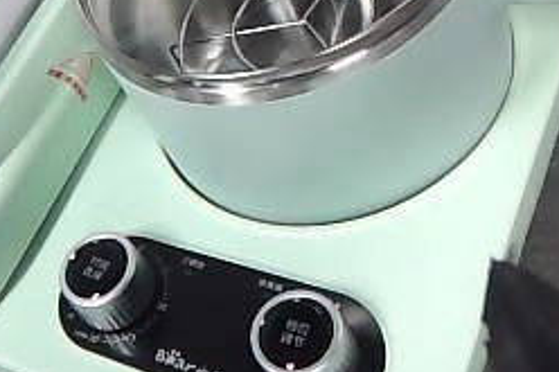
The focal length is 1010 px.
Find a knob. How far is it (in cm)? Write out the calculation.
Location: (109, 278)
Opposite edges: (74, 248), (141, 314)
Size in the image = √((141 − 74)² + (314 − 248)²) = 94 px
Physical size ≈ 3.7 cm
Distance from the camera = focal length × physical size / size in the image = 1010 × 3.7 / 94 = 39.8 cm
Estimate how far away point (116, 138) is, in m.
0.458
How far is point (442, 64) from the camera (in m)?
0.345
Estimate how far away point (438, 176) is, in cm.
38.2
